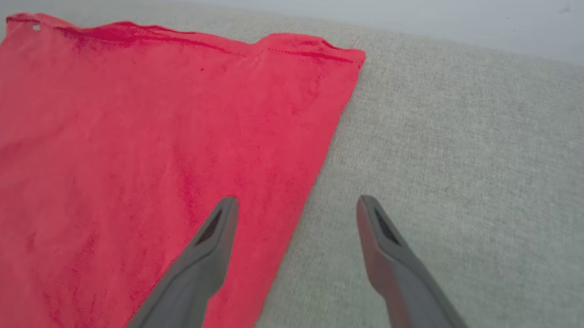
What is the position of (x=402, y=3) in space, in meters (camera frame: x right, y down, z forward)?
(0.140, -0.203, 0.364)

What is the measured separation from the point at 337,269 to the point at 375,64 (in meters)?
0.166

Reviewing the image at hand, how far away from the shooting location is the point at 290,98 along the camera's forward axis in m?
0.228

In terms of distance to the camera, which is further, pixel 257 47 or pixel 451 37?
pixel 451 37

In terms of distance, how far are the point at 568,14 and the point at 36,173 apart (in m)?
0.543

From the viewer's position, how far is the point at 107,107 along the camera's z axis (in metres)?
0.242

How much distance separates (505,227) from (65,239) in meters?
0.277

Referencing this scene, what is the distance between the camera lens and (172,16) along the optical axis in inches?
11.61

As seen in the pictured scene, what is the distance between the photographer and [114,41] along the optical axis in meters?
0.281

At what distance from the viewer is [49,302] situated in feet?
0.571

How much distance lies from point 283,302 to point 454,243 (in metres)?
0.105

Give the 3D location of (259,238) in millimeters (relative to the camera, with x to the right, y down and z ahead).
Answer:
(-20, 45, 181)

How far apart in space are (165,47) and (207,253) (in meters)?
0.254

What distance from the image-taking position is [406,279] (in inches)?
3.00

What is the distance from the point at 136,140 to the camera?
223mm

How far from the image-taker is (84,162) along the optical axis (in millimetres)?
217

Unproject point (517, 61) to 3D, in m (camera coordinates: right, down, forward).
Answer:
(0.191, -0.086, 0.242)

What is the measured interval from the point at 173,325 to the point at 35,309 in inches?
7.03

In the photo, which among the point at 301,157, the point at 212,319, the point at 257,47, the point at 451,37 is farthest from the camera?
the point at 451,37

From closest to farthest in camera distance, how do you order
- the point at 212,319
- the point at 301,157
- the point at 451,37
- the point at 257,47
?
1. the point at 212,319
2. the point at 301,157
3. the point at 257,47
4. the point at 451,37

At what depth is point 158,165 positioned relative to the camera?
20.9cm

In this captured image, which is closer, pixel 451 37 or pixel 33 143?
pixel 33 143

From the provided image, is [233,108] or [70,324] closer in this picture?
[70,324]
